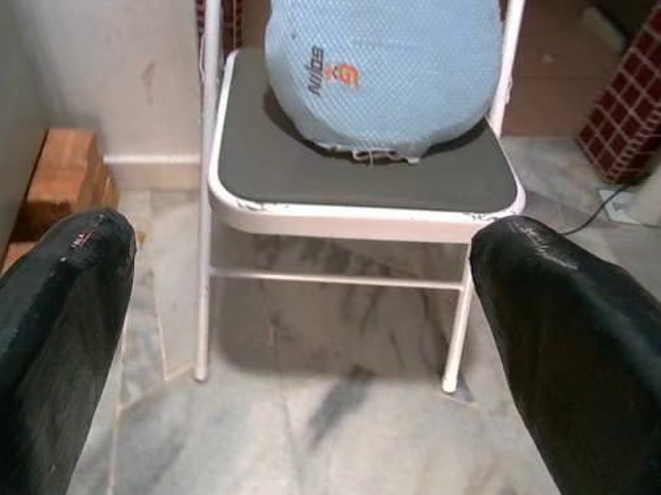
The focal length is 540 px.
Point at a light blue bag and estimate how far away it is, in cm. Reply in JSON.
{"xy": [387, 21], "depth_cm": 62.4}
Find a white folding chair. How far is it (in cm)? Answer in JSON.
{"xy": [353, 179], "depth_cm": 62.2}
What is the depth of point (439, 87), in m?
0.63
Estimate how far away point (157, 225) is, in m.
1.08
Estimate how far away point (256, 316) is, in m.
0.95
